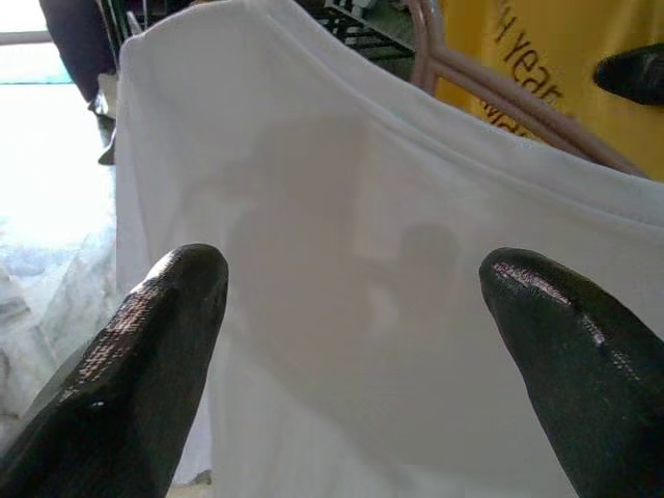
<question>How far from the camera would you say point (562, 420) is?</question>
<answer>0.075 metres.</answer>
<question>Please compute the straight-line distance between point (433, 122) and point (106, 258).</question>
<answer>1.121 metres.</answer>
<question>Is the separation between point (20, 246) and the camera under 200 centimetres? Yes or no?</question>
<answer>Yes.</answer>
